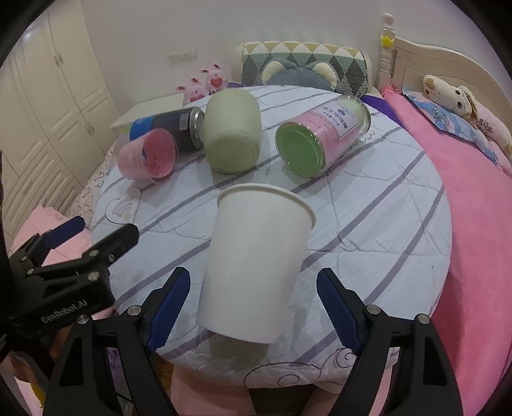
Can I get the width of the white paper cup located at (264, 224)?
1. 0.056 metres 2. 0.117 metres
1
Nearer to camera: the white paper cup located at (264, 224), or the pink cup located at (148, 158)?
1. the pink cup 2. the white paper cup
2
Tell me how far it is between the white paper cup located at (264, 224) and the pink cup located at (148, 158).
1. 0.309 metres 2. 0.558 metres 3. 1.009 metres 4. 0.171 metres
4
